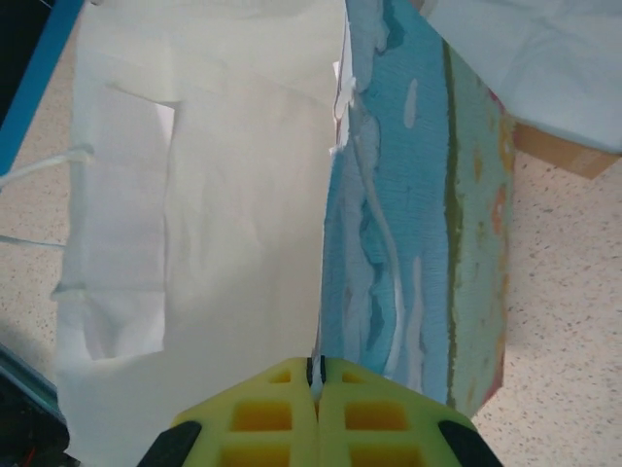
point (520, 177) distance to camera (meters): 0.359
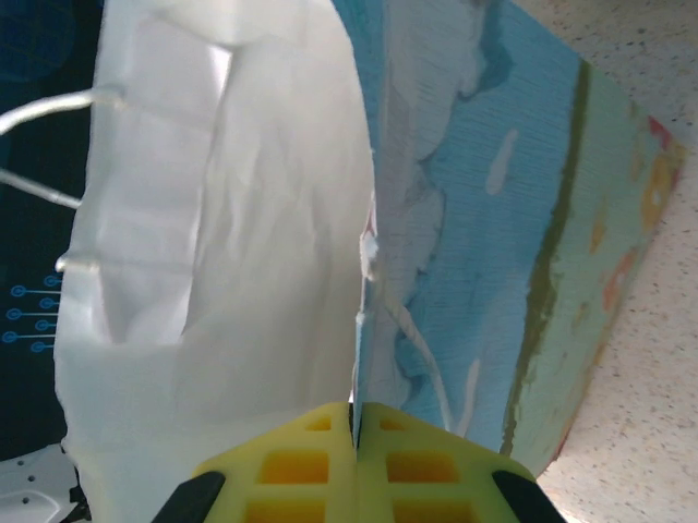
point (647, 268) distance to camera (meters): 0.266
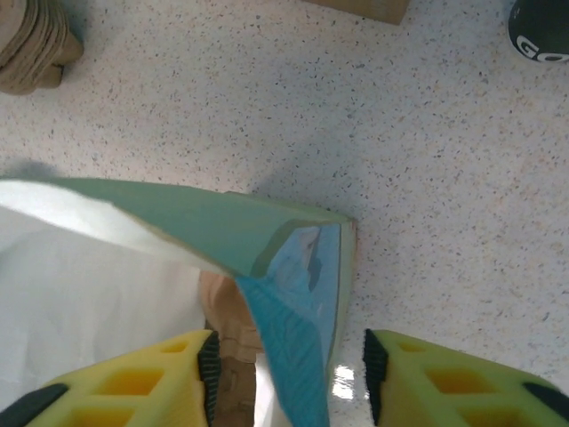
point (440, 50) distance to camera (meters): 0.287
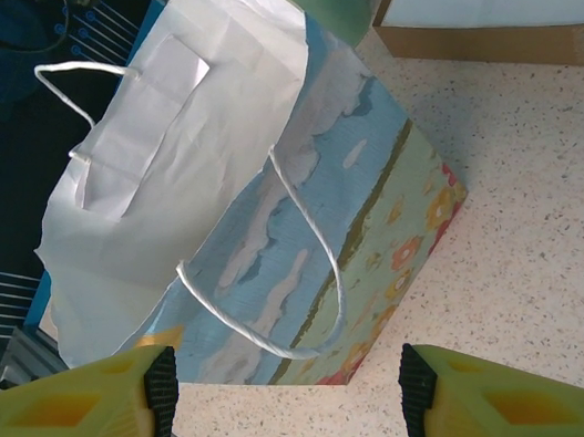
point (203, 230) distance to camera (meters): 0.364
